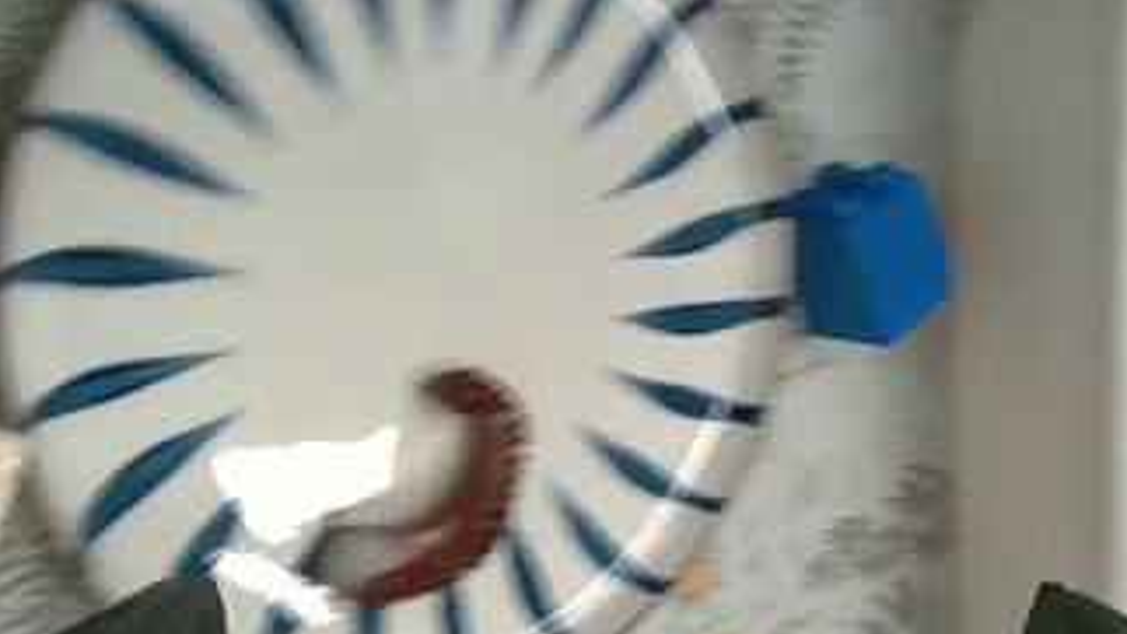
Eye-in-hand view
**If you stood in front of the camera facing into its lens, which hand would be on the side of the blue block at pixel (869, 253): right or left? Answer in JSON.**
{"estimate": "left"}

**Which side of the blue block at pixel (869, 253) would you tap to send it toward the middle of the picture, right or left? Answer in JSON.**
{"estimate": "right"}

